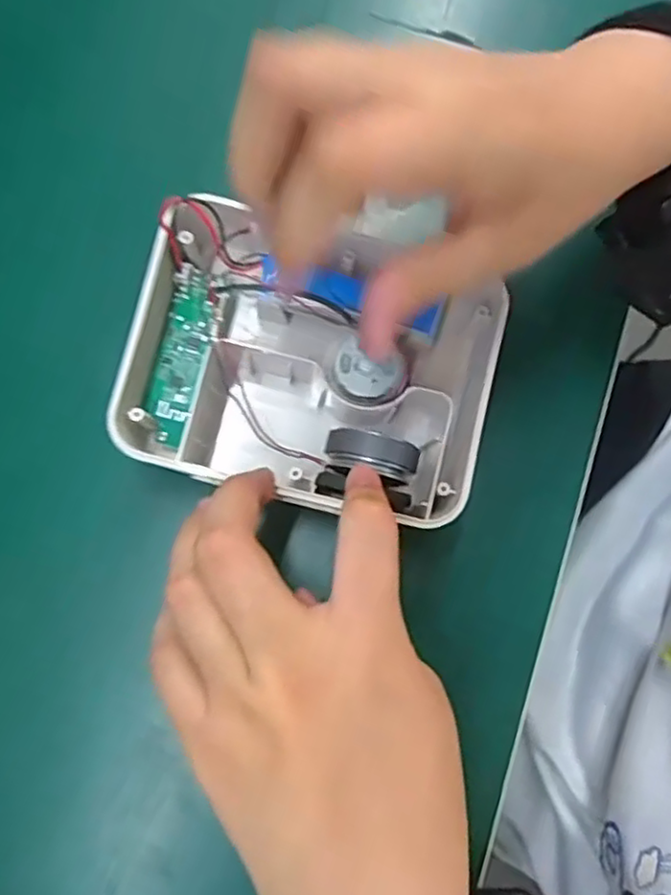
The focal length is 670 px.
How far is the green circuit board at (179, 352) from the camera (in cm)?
25.7
